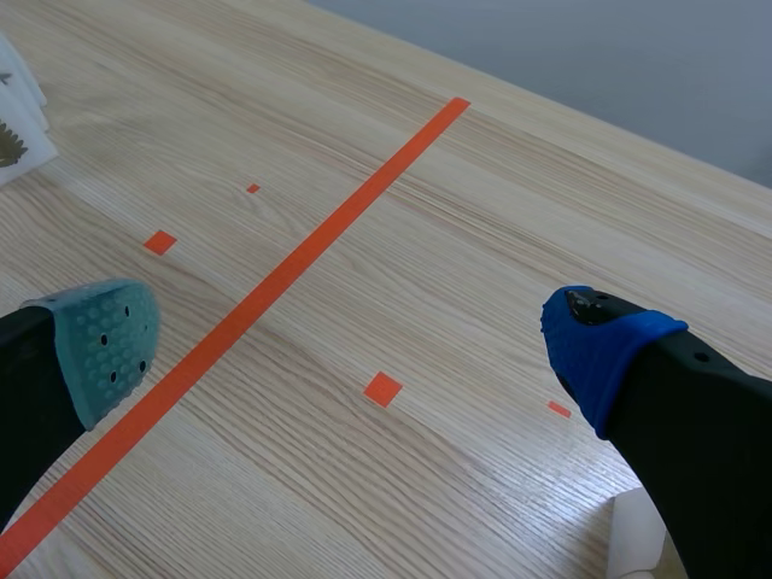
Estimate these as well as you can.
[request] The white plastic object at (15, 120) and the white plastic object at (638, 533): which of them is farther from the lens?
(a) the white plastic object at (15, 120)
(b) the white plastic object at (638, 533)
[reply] (a) the white plastic object at (15, 120)
